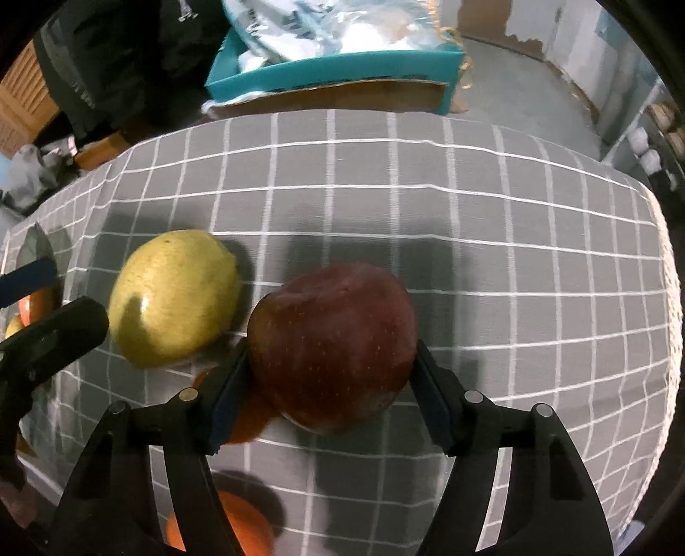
- measured depth of pixel 324,425: 0.08 m
- estimated 3D distance, pixel 324,253 to the pear at 171,300: 0.09 m
- dist the grey checked cloth at 492,240 to the apple at 332,347: 0.13 m
- the grey checked cloth at 492,240 depth estimate: 0.14 m
- the apple at 332,347 vs pixel 521,231 farther: pixel 521,231
